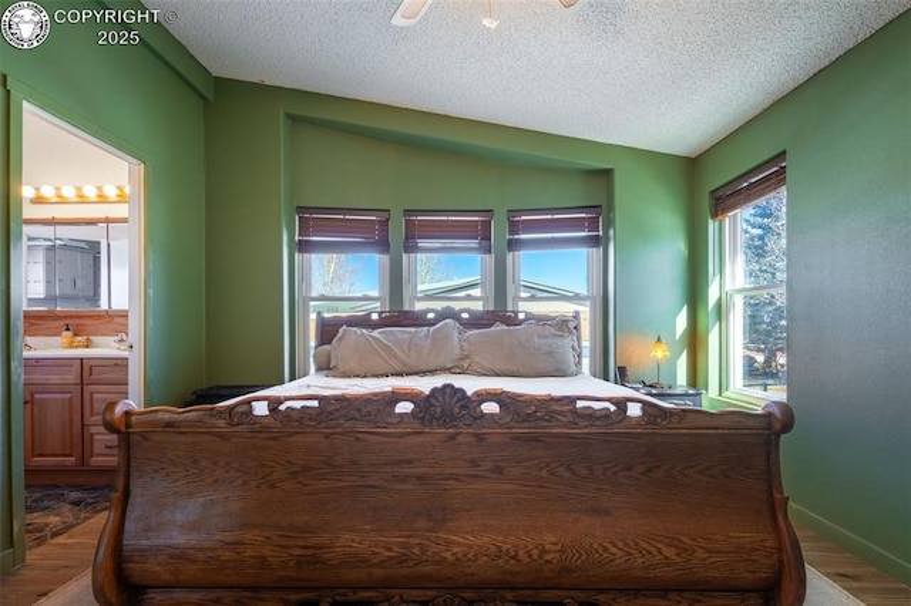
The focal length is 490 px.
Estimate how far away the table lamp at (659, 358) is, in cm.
351.9
